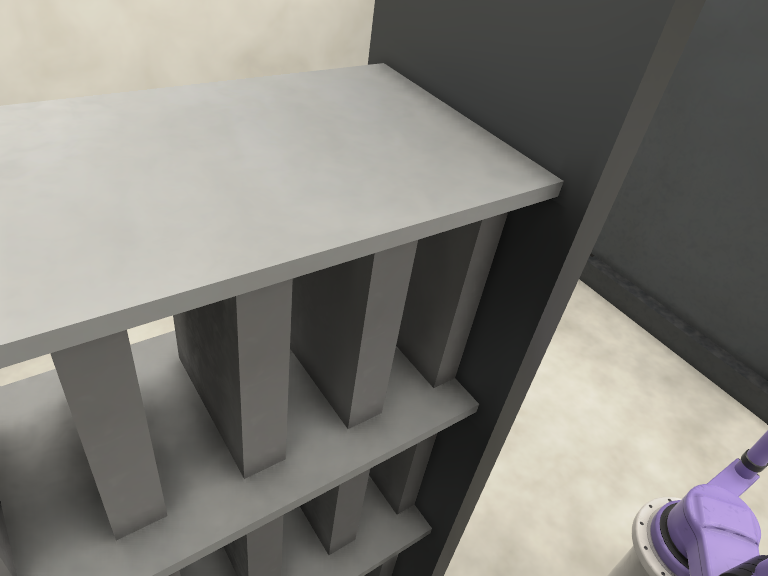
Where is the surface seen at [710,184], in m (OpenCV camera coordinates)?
(1.349, -0.428, 2.396)

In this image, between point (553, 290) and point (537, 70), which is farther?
point (553, 290)

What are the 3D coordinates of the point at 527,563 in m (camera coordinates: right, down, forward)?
(0.452, 0.868, 1.827)

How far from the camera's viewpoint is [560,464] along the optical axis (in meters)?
2.125

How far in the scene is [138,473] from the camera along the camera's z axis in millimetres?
628

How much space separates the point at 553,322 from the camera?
77.4 cm

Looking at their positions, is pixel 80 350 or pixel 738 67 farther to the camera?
pixel 738 67

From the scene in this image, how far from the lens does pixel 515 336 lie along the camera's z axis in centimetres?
79.1

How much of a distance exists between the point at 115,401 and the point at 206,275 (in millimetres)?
188

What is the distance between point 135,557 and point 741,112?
8.120ft

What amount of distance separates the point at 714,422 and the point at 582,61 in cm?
227.3

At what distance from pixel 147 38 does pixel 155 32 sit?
1.90 inches

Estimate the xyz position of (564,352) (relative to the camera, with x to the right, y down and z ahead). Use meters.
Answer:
(0.803, 0.287, 2.579)

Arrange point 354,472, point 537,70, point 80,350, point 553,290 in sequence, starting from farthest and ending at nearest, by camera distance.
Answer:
point 354,472 > point 553,290 > point 537,70 > point 80,350

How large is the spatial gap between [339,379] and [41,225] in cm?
44.2

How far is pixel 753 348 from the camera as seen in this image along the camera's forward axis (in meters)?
2.444

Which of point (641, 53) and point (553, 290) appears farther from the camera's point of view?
point (553, 290)

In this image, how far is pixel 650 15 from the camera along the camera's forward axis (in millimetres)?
518

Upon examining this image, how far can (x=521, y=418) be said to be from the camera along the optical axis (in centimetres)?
226.4

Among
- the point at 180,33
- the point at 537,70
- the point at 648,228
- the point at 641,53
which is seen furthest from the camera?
the point at 180,33

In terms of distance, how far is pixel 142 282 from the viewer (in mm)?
436

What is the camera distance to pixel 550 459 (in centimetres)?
213.6

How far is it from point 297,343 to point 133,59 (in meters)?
2.492
